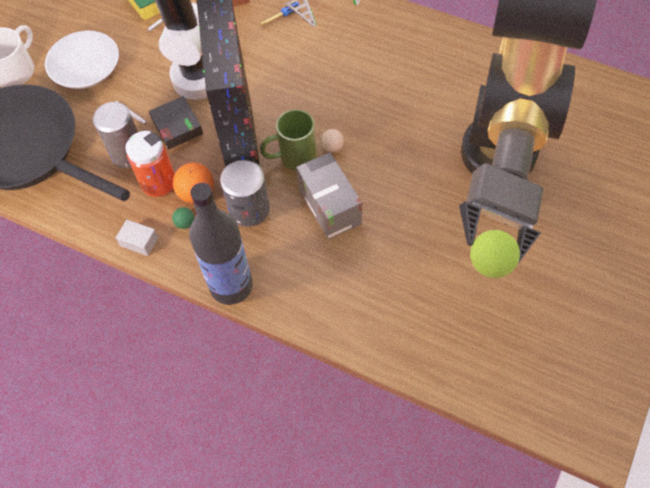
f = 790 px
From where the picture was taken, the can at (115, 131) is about 1.40 m away.
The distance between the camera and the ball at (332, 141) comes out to 1.47 m.
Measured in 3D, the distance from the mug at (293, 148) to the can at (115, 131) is 0.31 m.
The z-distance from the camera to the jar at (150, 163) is 1.38 m.
